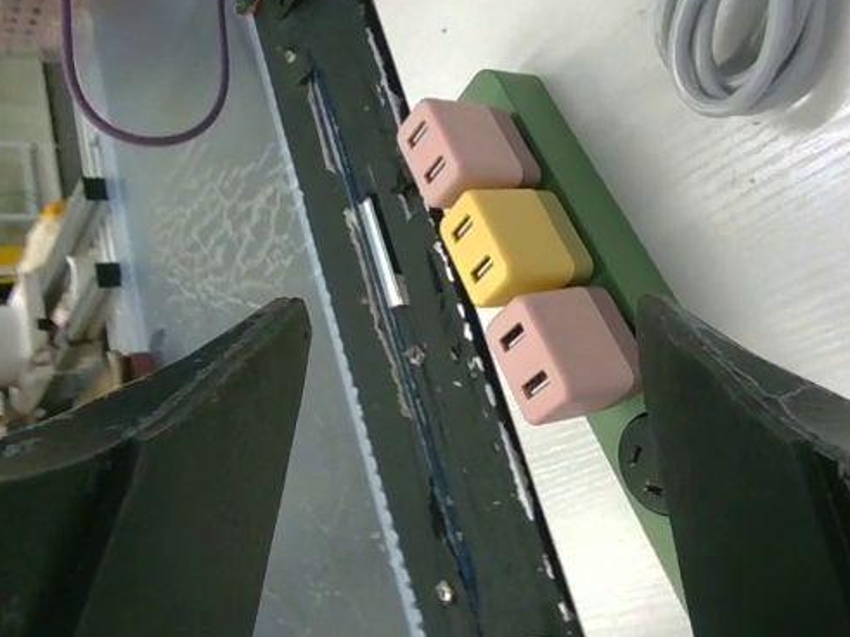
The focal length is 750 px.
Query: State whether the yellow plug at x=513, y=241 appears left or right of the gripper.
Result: Right.
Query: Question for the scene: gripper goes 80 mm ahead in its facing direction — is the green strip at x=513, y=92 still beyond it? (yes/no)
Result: yes
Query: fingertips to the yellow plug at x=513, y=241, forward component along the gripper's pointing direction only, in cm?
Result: It's 8.1 cm.
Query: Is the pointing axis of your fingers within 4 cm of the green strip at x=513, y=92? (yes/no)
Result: no
